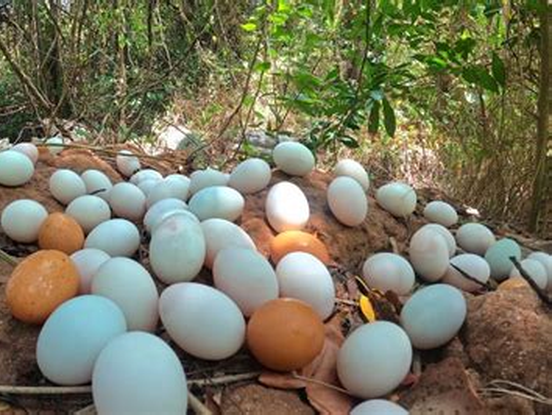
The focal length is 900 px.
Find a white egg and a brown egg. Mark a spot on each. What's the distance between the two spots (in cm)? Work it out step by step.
White egg: at (77, 337), depth ~ 54.4 cm
Brown egg: at (286, 334), depth ~ 56.1 cm
Offset across the image ~ 12.8 cm
Depth offset = 56.1 - 54.4 = 1.7 cm
Total distance = sqrt(offset across the image**2 + depth offset**2) = sqrt(12.8**2 + 1.7**2) = 12.9 cm
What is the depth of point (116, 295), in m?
0.59
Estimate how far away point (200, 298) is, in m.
0.58
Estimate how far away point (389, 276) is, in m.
0.69
